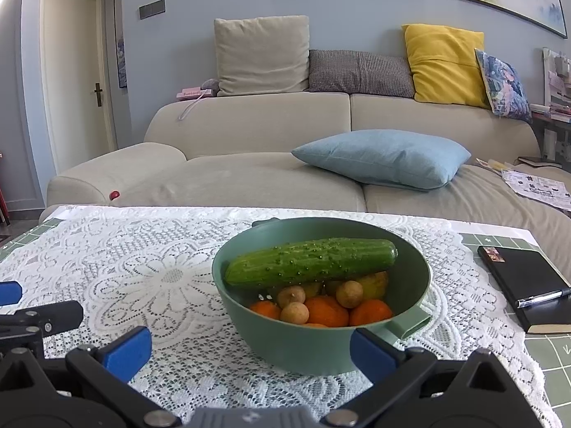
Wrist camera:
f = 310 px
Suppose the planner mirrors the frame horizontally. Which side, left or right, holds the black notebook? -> Left
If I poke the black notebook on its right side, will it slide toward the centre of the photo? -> Yes
